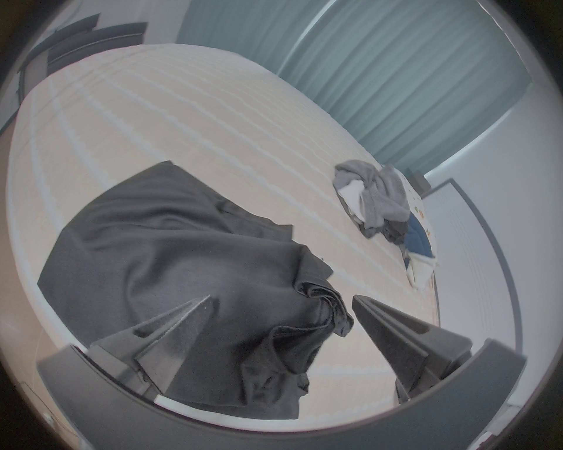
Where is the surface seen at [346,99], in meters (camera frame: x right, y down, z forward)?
(0.571, -1.102, 1.025)

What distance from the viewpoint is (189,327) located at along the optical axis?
64 mm

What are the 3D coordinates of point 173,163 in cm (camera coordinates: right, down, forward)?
(-14.0, -8.0, 16.5)

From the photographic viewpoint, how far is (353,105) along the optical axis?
103.8 centimetres

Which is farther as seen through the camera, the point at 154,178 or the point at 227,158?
the point at 227,158

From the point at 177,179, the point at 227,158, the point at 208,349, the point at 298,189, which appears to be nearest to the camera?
the point at 208,349

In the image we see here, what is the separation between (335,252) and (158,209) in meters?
0.26

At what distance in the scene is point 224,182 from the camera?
0.659 ft

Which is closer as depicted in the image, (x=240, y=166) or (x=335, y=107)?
(x=240, y=166)

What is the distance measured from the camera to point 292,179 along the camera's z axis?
28.8 cm

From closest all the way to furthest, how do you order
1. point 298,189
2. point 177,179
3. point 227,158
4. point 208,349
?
point 208,349
point 177,179
point 227,158
point 298,189

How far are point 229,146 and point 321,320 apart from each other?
29.3 centimetres

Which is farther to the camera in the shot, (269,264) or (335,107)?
(335,107)

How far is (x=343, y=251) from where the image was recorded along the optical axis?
0.27 meters

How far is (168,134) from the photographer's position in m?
0.18

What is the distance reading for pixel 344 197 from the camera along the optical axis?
33.8 centimetres

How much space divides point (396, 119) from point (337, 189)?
1.35 m

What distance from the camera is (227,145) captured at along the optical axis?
0.24 meters

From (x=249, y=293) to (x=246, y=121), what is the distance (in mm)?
349

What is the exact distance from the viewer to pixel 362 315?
75 millimetres

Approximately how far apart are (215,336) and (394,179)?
476 millimetres

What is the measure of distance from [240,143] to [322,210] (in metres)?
0.20

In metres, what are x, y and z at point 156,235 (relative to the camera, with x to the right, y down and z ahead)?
(-0.106, 0.009, 0.107)
